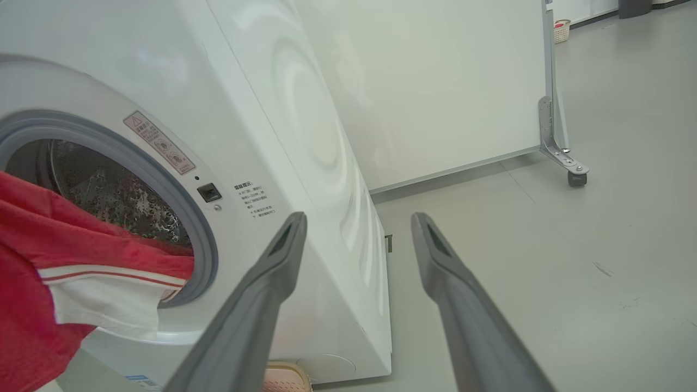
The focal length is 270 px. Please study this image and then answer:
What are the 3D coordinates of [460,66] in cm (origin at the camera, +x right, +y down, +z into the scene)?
(32.0, -43.0, 75.6)

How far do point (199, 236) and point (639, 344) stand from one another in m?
0.71

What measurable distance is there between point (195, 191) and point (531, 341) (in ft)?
2.00

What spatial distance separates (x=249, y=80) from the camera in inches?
11.29

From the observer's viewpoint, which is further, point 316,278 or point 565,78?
point 565,78

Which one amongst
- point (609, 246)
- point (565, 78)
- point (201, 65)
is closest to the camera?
point (201, 65)

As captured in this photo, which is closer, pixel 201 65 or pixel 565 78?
pixel 201 65

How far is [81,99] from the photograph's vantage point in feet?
0.88

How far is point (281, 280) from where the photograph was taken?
82 millimetres

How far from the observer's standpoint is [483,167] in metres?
1.03

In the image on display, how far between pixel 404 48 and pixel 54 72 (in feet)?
2.44

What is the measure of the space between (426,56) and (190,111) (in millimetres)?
708

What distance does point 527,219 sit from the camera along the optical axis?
733mm

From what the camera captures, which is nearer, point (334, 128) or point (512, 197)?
point (334, 128)

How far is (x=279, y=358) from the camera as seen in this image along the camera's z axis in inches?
19.16

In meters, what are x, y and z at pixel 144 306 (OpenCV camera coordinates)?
(-0.298, 0.132, 0.379)

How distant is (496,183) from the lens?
915 millimetres

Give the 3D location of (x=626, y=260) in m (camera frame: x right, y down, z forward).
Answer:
(0.587, 0.095, 0.536)

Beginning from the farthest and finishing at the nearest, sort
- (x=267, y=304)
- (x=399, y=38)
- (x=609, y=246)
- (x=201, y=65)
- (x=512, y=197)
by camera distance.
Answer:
(x=512, y=197) → (x=399, y=38) → (x=609, y=246) → (x=201, y=65) → (x=267, y=304)

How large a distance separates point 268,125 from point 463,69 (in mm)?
700

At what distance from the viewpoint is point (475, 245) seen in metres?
0.73

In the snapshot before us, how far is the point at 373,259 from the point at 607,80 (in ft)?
5.24

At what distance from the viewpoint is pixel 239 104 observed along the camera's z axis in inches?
10.17
